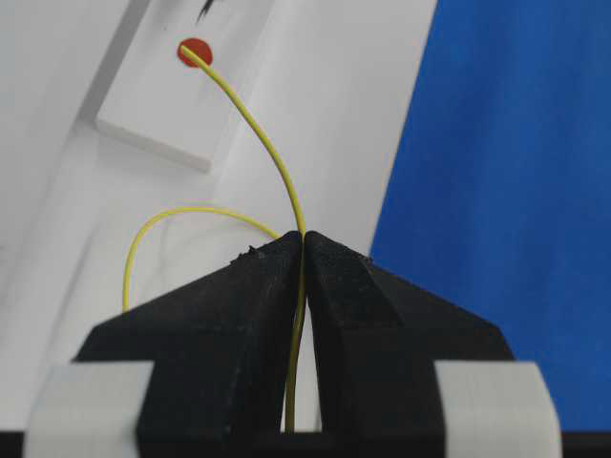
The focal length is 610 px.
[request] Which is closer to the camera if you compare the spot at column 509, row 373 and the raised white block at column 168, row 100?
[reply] the spot at column 509, row 373
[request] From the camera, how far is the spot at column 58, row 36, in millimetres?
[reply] 289 millimetres
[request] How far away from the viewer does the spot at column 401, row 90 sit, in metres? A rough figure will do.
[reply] 0.33 metres
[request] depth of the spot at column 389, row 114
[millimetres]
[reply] 326 millimetres
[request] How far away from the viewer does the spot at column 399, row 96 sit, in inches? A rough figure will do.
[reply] 13 inches
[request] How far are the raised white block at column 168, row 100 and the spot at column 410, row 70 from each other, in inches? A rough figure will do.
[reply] 5 inches
